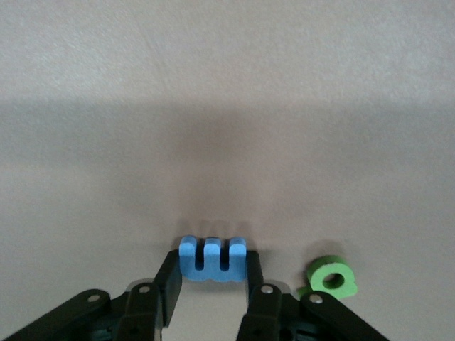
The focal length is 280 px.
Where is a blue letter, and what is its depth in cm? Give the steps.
Location: (212, 256)
Edges: (179, 258), (246, 260)
Size in the image = √((246 - 179)² + (260 - 258)²) = 67 px
Real size ≈ 3.5 cm
Depth = focal length × real size / size in the image = 280 × 3.5 / 67 = 14.6 cm
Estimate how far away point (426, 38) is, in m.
0.122
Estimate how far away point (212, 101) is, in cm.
13.3
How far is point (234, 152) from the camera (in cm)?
13.9
